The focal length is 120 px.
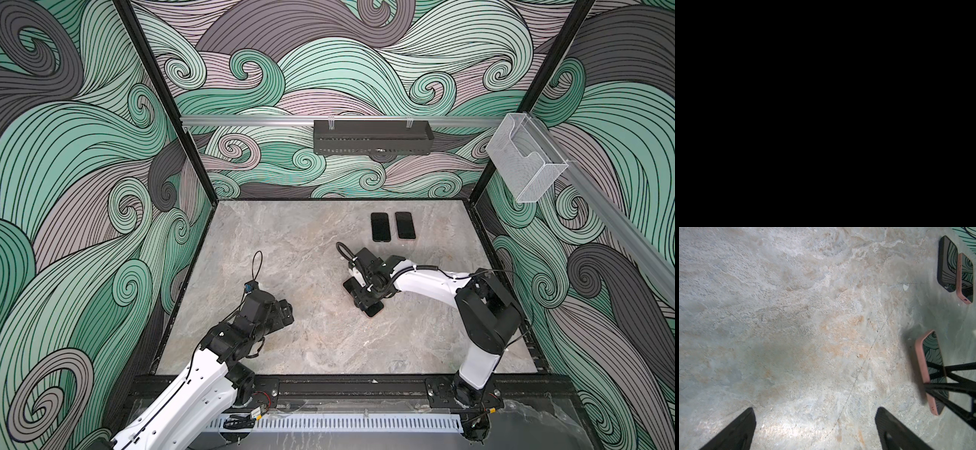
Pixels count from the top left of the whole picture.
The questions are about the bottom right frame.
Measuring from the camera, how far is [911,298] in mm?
318

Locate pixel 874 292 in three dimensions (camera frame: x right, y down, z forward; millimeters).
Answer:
(92, -84, 262)

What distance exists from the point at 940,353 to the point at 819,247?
304 mm

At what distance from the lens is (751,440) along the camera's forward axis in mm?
80

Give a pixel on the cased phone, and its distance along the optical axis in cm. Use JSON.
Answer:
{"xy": [932, 365], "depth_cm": 25.6}

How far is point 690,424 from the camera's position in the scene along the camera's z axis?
0.111m

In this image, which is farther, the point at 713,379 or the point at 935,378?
the point at 935,378

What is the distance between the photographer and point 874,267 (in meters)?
0.271

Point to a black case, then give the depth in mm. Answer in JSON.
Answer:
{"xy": [946, 263], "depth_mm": 398}

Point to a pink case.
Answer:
(965,279)

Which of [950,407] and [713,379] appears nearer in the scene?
[713,379]

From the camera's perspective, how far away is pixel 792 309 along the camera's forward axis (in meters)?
0.178

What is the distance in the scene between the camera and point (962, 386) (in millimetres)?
212

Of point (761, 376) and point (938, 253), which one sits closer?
point (761, 376)

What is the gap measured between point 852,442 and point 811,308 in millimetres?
204

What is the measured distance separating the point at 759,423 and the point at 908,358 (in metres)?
0.296

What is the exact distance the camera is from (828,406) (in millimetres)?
184

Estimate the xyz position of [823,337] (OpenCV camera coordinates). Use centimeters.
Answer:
(-0.7, -0.1, 19.6)

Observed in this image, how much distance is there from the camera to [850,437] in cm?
19.6

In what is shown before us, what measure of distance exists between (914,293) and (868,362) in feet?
0.706
